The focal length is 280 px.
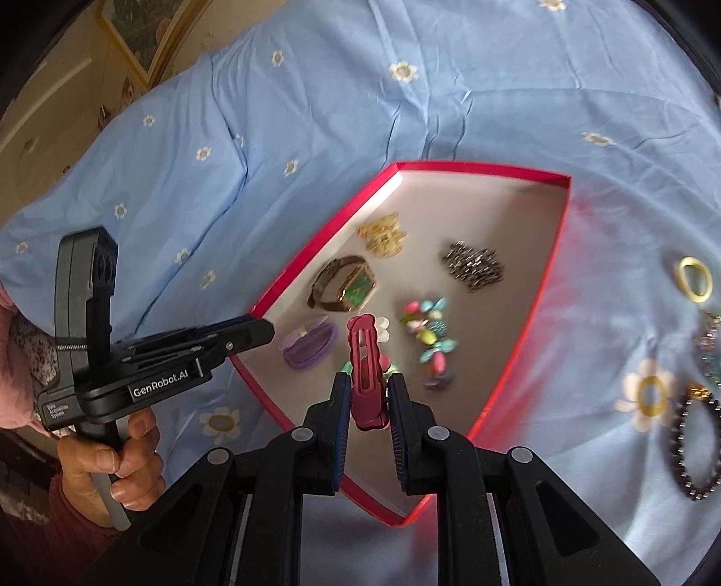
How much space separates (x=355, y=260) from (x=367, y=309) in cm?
5.6

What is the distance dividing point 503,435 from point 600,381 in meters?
0.066

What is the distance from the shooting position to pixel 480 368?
153 millimetres

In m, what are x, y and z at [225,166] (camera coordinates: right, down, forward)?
(-0.401, -0.406, 0.640)

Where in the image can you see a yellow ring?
[696,280]

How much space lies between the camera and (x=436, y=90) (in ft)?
1.105

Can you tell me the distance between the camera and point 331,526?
4.91 inches

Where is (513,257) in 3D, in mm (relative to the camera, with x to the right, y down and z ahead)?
(112, -40, 187)

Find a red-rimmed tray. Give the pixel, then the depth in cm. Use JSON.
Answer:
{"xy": [554, 253], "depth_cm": 14.1}

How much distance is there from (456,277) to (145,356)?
21.7 cm

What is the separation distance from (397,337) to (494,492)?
0.450 ft

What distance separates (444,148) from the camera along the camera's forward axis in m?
0.321

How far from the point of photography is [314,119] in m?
0.481

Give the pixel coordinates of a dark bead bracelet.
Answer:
(696, 451)

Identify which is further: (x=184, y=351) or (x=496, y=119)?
(x=496, y=119)

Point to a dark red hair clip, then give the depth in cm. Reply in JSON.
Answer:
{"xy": [365, 370], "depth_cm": 11.9}

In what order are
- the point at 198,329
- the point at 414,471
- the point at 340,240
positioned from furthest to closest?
the point at 340,240 > the point at 198,329 > the point at 414,471

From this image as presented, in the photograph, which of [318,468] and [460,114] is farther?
[460,114]

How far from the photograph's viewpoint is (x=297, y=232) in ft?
1.079

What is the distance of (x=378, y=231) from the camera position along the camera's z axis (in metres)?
0.238

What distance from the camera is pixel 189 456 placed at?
0.177 metres
